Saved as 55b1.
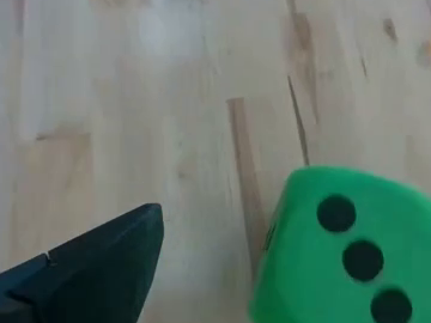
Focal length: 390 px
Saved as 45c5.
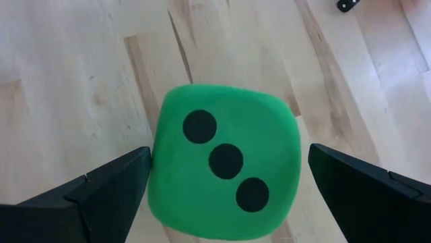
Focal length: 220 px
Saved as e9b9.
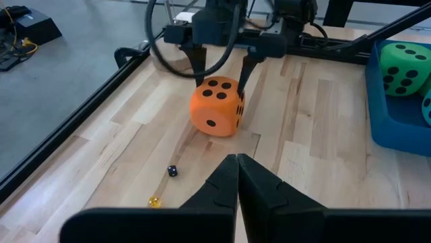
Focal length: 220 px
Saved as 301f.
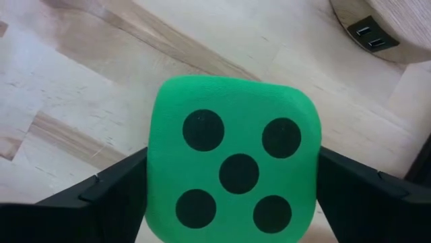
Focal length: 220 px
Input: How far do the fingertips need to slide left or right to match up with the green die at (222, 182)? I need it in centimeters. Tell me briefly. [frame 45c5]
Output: Estimate: 0.6 cm to the left.
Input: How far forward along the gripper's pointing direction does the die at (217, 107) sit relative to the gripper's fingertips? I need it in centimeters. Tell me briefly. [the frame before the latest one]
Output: The die at (217, 107): 23.6 cm.
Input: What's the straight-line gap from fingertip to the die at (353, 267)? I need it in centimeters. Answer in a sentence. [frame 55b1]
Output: The die at (353, 267) is 5.9 cm away.
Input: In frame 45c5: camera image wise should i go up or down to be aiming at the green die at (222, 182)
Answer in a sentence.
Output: Go down.
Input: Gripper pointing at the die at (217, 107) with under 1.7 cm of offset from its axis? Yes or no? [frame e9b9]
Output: no
